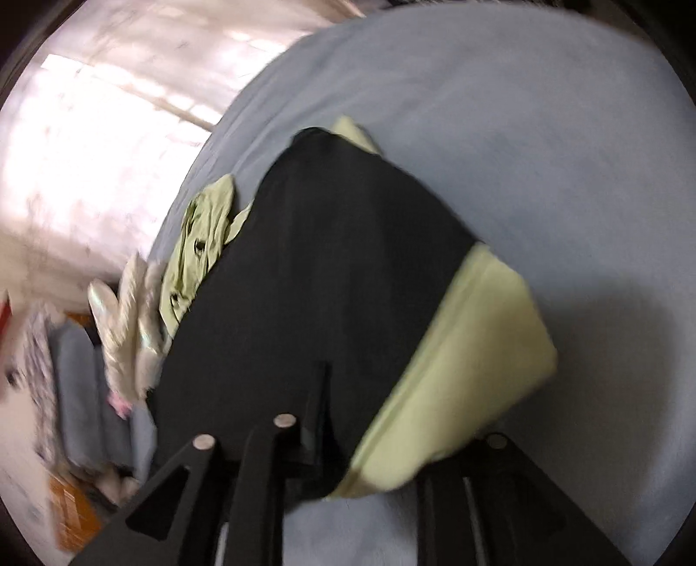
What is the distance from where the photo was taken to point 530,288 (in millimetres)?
85

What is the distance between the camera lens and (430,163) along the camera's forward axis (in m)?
0.134

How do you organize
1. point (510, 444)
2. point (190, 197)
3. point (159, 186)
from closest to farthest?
1. point (510, 444)
2. point (190, 197)
3. point (159, 186)

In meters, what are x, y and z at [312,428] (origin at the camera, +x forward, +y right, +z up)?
(0.077, -0.012, -0.040)

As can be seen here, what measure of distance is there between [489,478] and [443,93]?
0.719ft

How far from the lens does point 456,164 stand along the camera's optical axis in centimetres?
12.2

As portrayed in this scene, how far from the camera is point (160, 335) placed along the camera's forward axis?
0.451 metres

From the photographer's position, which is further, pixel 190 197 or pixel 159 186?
pixel 159 186

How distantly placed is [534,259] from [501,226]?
2.2 cm

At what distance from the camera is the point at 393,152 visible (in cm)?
15.8

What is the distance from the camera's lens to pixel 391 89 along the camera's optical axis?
0.182 metres

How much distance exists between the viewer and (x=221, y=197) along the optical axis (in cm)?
36.3

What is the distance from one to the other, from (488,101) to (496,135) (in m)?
0.036

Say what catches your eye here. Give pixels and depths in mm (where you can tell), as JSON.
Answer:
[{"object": "coat", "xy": [330, 270]}, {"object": "grey-blue bed", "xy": [522, 130], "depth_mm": 98}, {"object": "curtain", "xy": [87, 144]}]

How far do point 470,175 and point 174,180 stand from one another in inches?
52.46

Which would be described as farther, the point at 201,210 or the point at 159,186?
the point at 159,186

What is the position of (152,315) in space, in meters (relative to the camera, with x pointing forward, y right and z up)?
(0.462, -0.422, -0.034)

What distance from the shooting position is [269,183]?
0.742 ft
